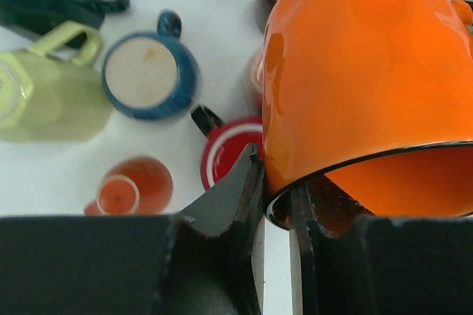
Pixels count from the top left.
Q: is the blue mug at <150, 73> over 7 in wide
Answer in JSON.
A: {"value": false}
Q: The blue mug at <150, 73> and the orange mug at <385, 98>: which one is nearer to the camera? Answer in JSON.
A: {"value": "orange mug"}
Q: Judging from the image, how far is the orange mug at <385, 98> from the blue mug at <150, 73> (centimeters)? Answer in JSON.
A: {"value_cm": 25.5}
